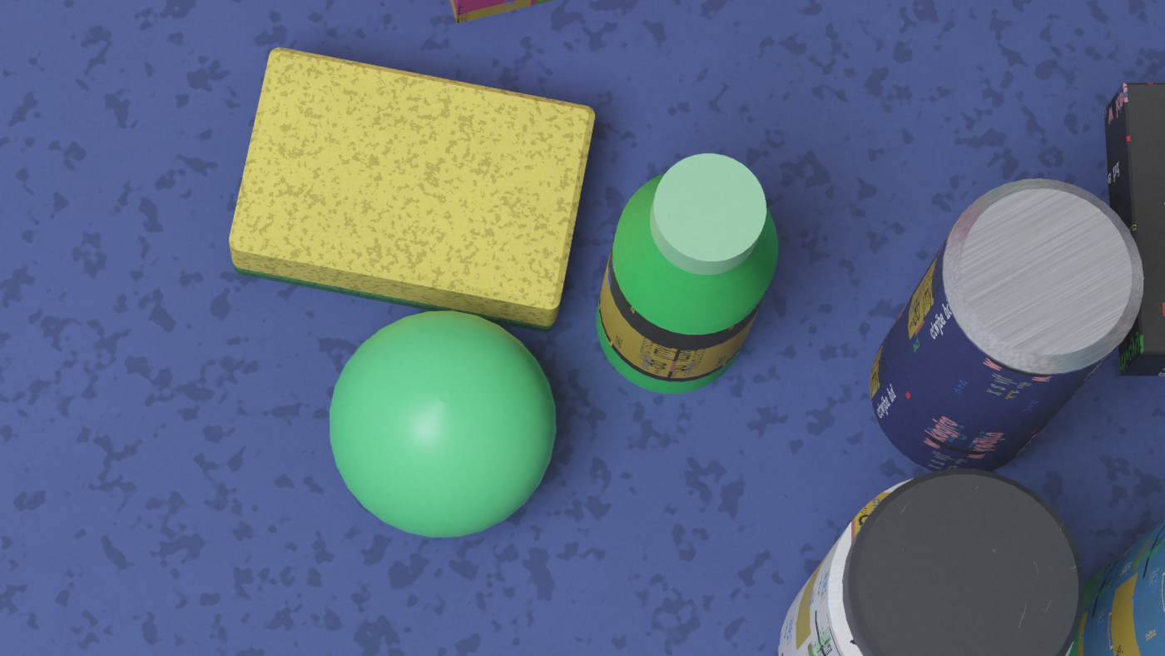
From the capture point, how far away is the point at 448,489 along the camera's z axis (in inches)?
34.19

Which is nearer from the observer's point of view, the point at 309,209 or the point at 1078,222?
the point at 1078,222

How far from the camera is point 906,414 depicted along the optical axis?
89.9 centimetres

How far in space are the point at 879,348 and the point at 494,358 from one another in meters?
0.127

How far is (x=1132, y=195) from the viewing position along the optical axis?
932mm

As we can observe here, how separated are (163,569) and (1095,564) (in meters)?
0.276

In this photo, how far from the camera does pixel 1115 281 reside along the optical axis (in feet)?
2.666

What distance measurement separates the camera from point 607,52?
96.2 cm

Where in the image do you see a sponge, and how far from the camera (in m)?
(411,189), 0.917 m

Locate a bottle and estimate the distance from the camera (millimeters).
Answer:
(686, 275), 842 millimeters

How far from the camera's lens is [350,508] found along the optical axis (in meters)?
0.921

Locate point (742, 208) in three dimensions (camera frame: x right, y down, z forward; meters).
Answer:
(0.043, -0.032, 0.830)

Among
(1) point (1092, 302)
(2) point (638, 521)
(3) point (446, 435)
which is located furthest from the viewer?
(2) point (638, 521)

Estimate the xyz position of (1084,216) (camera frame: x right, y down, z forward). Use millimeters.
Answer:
(131, -29, 817)

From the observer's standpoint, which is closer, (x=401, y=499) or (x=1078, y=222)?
(x=1078, y=222)

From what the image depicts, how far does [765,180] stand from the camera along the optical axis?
95.5 centimetres

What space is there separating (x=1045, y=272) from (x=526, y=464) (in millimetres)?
160

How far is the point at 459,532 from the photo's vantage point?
885 mm
